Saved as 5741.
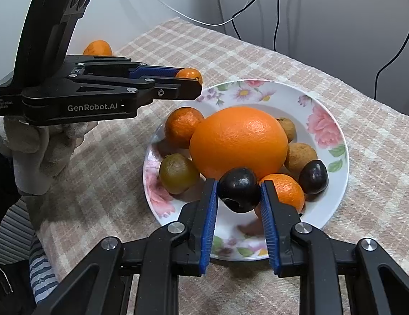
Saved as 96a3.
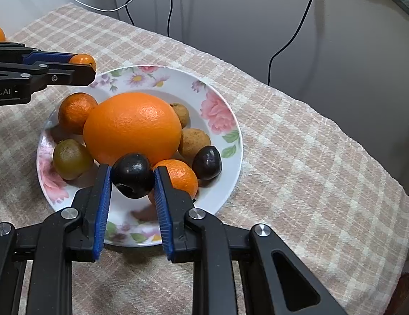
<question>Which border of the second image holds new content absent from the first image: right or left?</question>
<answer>right</answer>
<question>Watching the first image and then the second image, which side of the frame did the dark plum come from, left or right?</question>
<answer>right</answer>
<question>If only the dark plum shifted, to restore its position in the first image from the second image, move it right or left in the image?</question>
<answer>right</answer>
